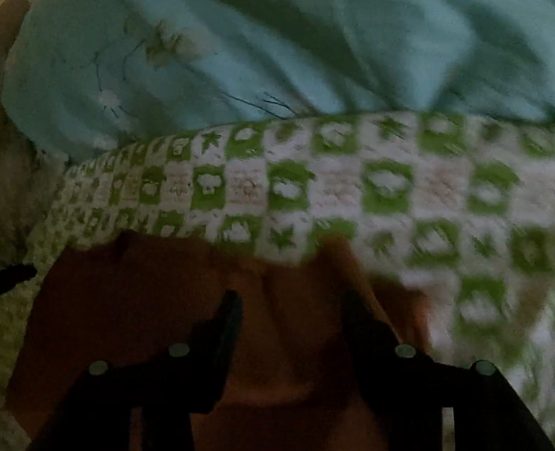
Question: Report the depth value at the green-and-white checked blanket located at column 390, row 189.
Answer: Maybe 18.8cm.

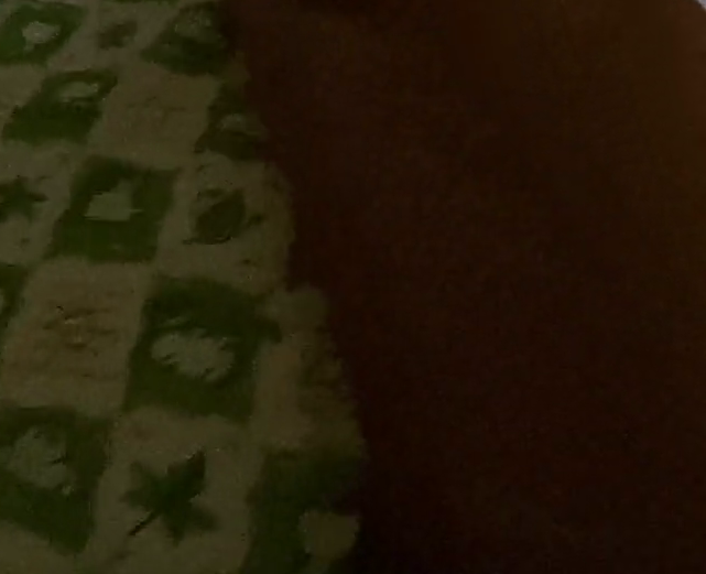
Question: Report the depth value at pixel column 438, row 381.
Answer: Maybe 16.8cm.

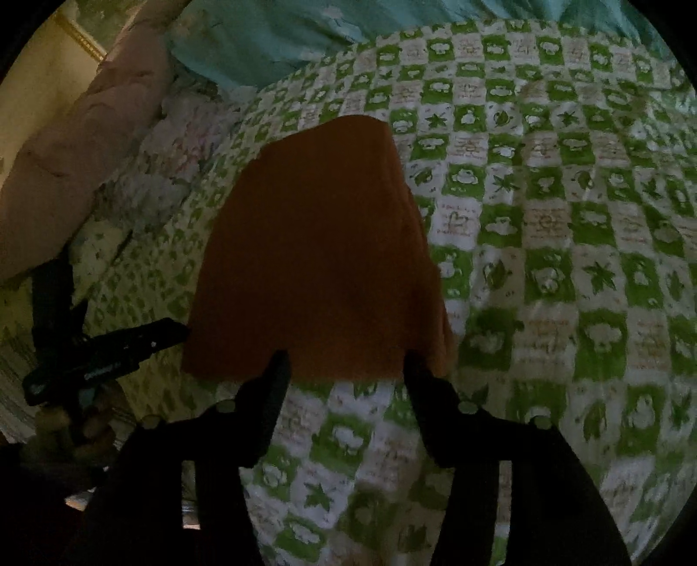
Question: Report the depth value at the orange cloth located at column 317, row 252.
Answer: Maybe 19.4cm.

